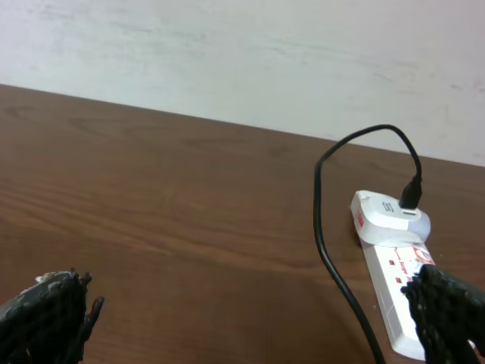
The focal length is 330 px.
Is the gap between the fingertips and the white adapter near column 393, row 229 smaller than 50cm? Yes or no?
yes
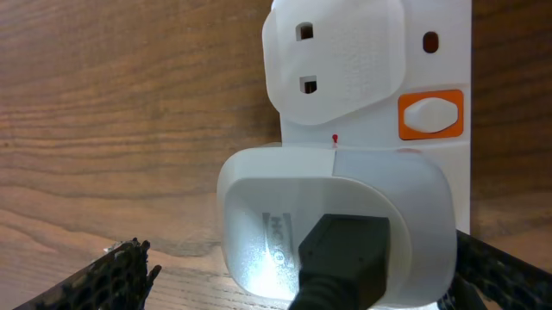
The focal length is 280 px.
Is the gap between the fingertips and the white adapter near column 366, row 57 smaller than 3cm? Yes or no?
no
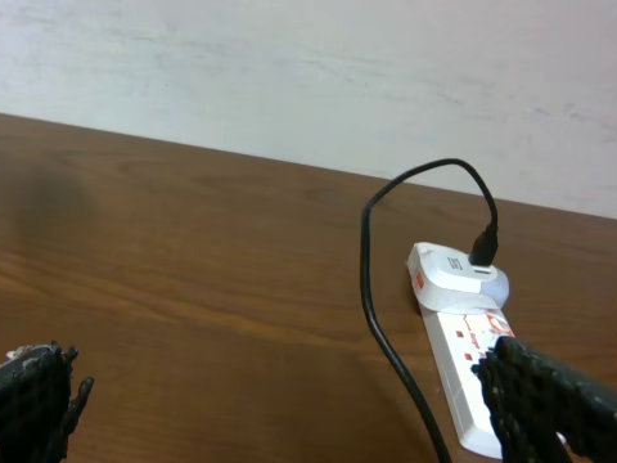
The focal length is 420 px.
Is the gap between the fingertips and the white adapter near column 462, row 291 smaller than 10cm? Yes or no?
no
